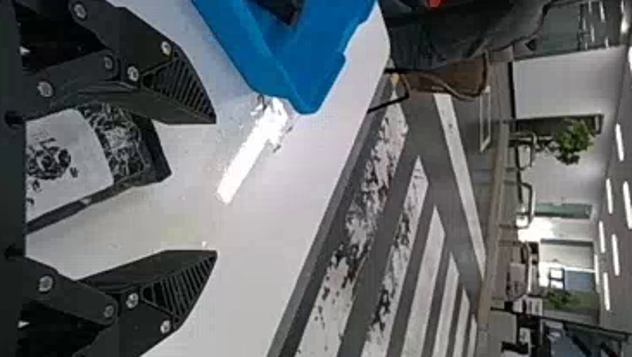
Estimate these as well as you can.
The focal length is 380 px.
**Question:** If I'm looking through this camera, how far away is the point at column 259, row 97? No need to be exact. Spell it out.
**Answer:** forty-four centimetres

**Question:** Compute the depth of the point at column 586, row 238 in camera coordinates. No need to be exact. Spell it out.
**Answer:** nine hundred ten centimetres

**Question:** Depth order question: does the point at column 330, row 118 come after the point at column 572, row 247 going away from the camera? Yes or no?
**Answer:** no

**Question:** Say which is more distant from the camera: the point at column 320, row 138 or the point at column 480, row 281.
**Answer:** the point at column 480, row 281

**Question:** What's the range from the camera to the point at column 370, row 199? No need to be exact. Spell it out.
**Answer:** two hundred forty-six centimetres

